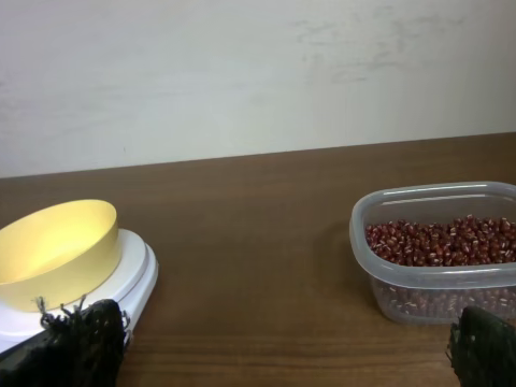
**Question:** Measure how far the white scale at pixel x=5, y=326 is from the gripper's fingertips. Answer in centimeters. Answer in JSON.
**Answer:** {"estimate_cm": 31.6}

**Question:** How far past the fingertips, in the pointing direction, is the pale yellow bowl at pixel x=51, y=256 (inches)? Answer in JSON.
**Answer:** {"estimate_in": 8.7}

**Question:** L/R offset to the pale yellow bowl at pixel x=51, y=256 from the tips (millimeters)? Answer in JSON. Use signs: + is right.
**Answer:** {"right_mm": -248}

